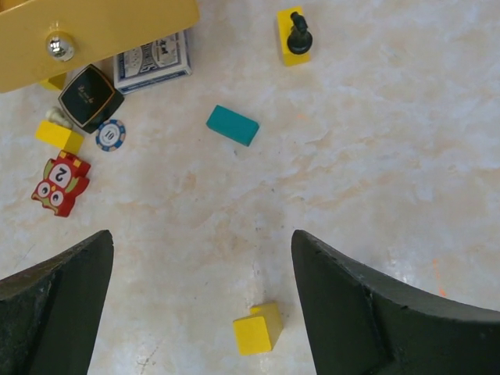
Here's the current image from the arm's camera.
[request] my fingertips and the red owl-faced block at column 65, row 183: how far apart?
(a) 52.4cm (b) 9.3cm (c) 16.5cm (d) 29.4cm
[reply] (d)
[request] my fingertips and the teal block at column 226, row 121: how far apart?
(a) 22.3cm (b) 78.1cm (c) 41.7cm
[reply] (a)
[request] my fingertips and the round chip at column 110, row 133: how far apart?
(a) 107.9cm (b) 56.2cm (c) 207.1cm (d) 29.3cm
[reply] (d)
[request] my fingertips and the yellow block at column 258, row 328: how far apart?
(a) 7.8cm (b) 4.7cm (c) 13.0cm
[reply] (c)
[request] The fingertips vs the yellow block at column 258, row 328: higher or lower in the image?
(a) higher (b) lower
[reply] (a)
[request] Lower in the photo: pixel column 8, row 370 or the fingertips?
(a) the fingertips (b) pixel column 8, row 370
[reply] (b)
